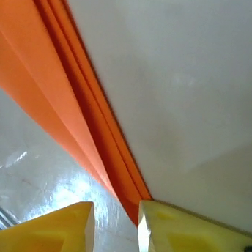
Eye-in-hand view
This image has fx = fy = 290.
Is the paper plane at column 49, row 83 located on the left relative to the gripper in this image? yes
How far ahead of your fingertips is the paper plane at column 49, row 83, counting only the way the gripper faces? 1.0 in ahead.
